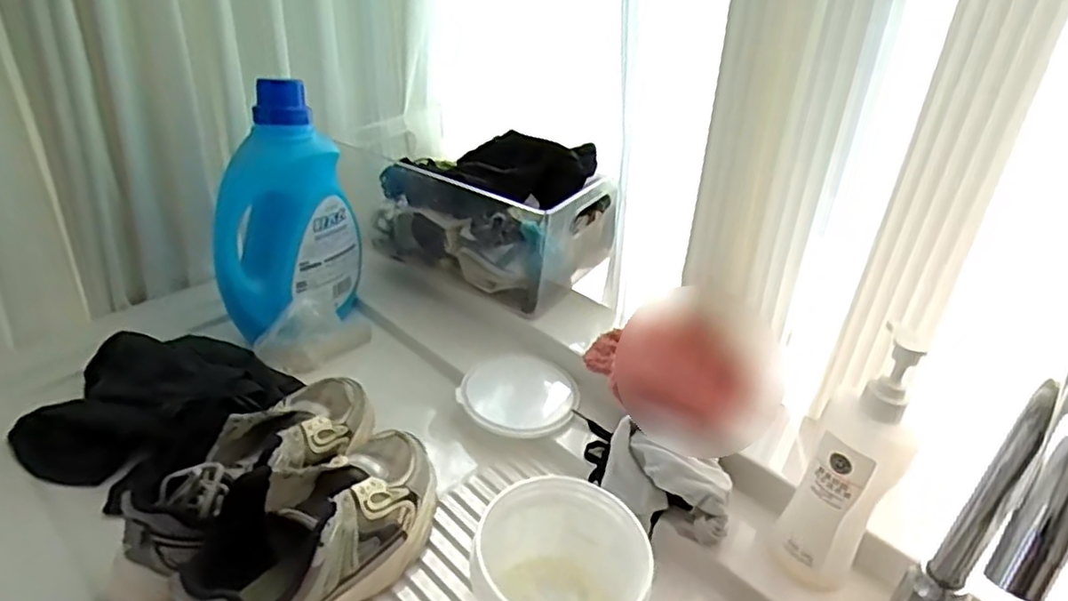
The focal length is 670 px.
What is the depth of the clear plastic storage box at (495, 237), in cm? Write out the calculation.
Edge pixels: (373, 231), (611, 249)
True size ≈ 29.0 cm
Size in pixels = sqrt((611 - 373)^2 + (249 - 231)^2) = 239 px
Depth = focal length * true size / size in pixels = 670 * 29.0 / 239 = 81.3 cm
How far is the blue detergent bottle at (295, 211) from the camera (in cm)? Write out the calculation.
Edge pixels: (281, 79), (340, 318)
True size ≈ 26.1 cm
Size in pixels = sqrt((340 - 281)^2 + (318 - 79)^2) = 246 px
Depth = focal length * true size / size in pixels = 670 * 26.1 / 246 = 71.1 cm
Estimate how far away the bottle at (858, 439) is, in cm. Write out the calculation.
Edge pixels: (918, 334), (786, 569)
True size ≈ 19.8 cm
Size in pixels = sqrt((918 - 786)^2 + (569 - 334)^2) = 270 px
Depth = focal length * true size / size in pixels = 670 * 19.8 / 270 = 49.1 cm
